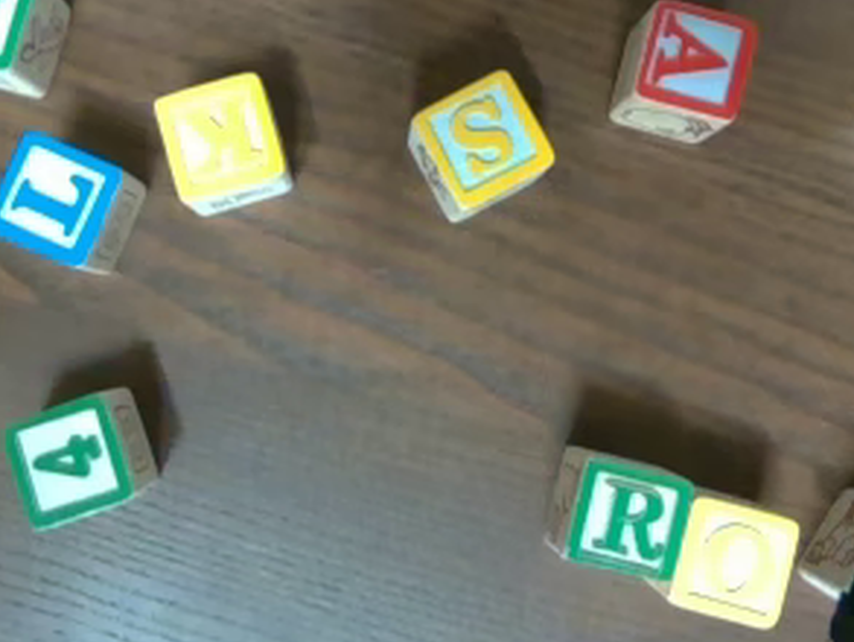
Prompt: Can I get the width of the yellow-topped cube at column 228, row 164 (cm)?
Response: 3.0 cm

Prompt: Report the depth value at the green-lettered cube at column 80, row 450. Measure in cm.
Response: 25.4 cm

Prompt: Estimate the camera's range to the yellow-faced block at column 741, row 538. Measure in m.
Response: 0.251 m

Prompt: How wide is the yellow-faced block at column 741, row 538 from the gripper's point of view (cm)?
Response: 2.9 cm

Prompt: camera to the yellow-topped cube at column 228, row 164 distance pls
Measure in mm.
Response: 257 mm

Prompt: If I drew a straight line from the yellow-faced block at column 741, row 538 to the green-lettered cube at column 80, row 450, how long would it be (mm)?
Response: 178 mm

